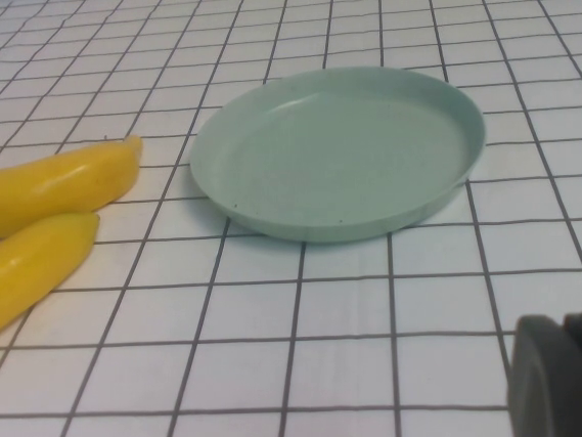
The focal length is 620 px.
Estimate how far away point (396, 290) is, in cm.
32.5
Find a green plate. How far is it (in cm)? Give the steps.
Position in the image: (339, 155)
Edge pixels: (191, 167), (484, 143)
Size in pixels = √((484 − 191)² + (167 − 143)²) = 294 px
Actual size ≈ 18.9 cm
Depth = focal length × actual size / size in pixels = 620 × 18.9 / 294 = 39.9 cm
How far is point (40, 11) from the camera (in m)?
0.771
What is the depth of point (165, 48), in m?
0.629
